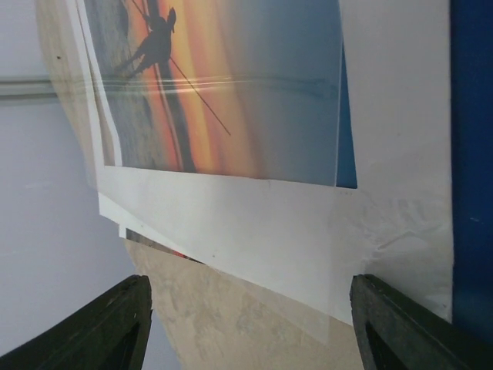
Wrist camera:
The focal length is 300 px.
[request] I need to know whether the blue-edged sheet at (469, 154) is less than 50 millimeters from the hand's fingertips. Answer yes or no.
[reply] No
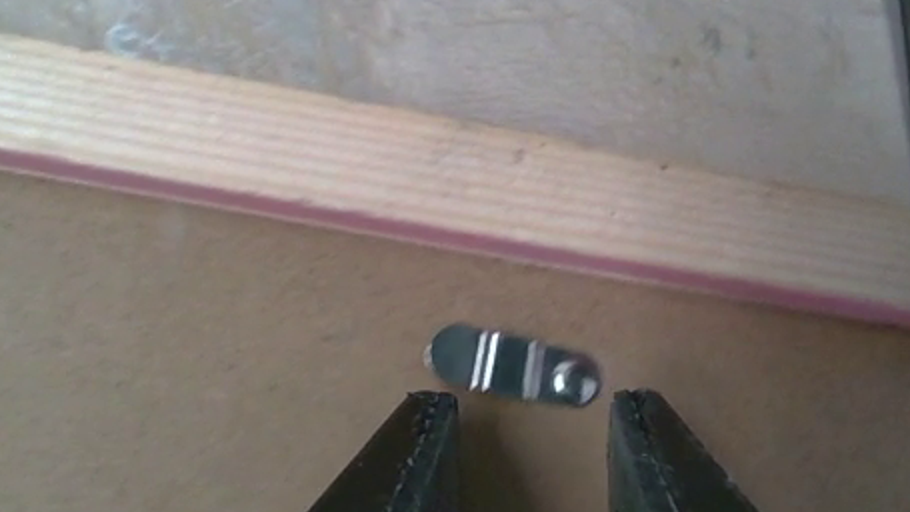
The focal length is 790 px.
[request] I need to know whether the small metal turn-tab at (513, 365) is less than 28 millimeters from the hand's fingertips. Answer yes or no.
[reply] Yes
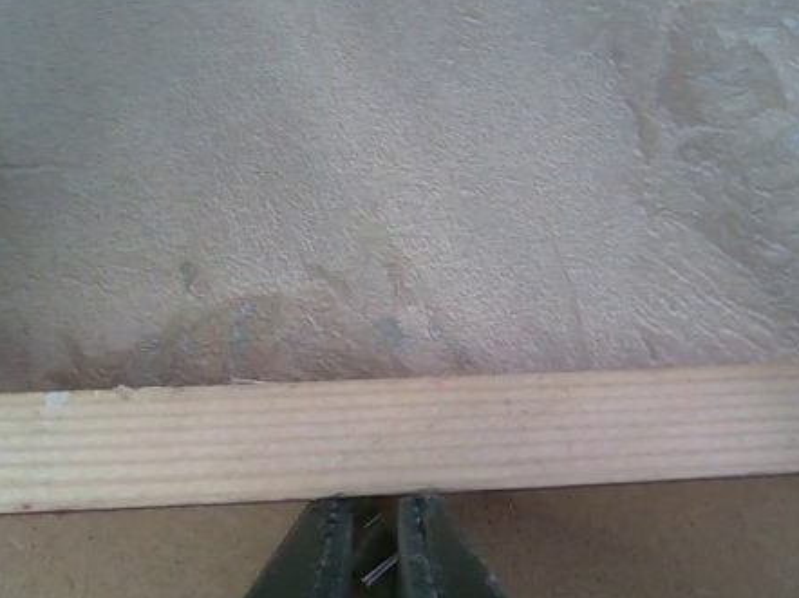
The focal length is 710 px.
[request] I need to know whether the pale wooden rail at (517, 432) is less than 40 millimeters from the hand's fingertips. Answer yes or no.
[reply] Yes
